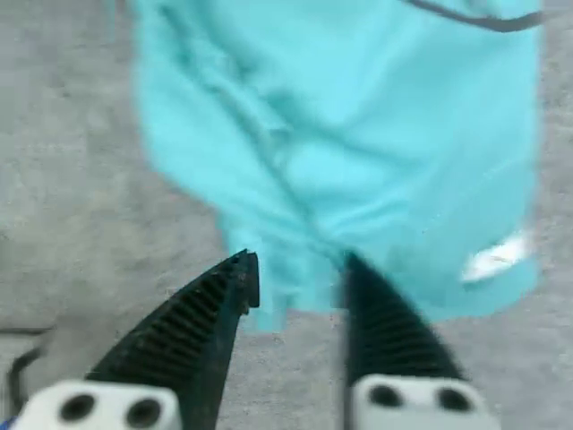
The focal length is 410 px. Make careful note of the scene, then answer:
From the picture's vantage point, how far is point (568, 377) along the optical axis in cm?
24.7

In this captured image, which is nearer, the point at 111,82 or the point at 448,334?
the point at 111,82

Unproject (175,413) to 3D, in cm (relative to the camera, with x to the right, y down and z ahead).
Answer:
(-1.9, 3.6, 7.1)

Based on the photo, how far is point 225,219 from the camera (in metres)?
0.200

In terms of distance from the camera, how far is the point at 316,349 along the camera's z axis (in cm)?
24.2

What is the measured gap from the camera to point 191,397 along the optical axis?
0.260ft

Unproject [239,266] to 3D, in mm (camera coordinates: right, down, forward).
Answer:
(-13, 18, 125)

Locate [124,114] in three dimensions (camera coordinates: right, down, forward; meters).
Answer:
(-0.069, -0.042, 0.179)

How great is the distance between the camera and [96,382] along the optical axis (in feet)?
0.252

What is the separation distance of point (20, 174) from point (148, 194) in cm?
6.0

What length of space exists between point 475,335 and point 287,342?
0.354 feet

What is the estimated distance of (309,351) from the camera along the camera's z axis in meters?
0.243

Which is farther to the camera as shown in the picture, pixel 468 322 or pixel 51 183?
pixel 468 322

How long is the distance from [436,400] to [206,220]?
14.9 centimetres

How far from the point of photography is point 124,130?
0.600 feet

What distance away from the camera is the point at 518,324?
0.753 feet

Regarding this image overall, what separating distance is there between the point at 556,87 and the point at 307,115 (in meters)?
0.104

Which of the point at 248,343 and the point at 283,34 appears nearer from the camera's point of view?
the point at 283,34

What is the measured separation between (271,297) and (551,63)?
16.8 cm

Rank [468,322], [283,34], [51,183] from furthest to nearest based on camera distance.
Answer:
[468,322] > [51,183] > [283,34]

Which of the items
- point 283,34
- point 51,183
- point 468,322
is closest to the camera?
point 283,34

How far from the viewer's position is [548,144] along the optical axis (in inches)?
7.13

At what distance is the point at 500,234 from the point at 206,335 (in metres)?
0.167
